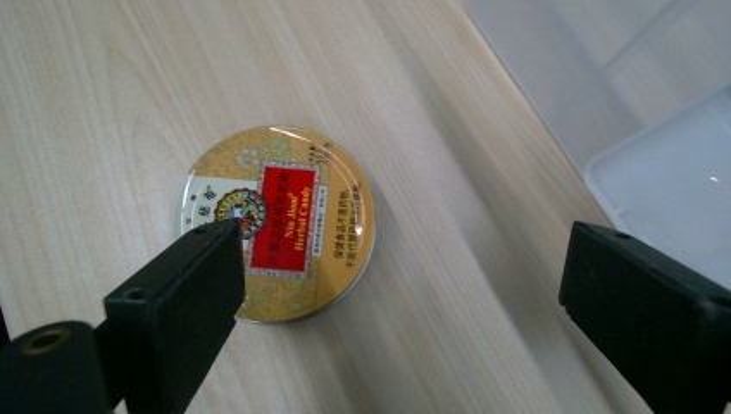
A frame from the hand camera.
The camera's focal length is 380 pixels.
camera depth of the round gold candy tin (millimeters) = 128
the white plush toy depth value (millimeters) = no white plush toy in this image
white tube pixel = not in the image
